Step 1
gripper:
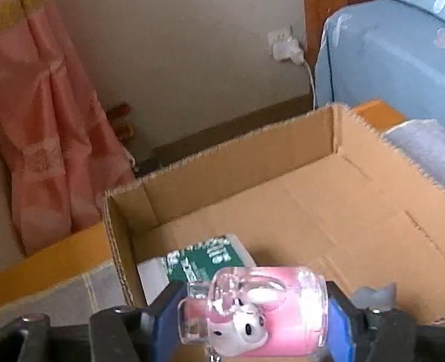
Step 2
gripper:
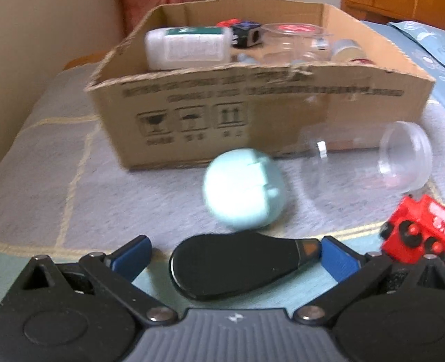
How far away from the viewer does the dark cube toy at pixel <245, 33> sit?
28.2 cm
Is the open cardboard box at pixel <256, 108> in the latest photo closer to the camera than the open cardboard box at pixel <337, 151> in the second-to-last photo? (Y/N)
Y
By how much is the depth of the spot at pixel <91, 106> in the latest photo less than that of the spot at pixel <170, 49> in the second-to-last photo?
92.8 cm
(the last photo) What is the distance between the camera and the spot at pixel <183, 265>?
12.7 cm
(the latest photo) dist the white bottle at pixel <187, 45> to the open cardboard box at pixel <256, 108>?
11.8 cm
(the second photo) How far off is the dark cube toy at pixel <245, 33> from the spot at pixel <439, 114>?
27.6 cm
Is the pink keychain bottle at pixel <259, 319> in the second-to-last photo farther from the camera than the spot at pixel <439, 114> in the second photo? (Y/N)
N
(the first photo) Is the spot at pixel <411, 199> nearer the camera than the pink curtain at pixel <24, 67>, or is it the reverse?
the spot at pixel <411, 199>
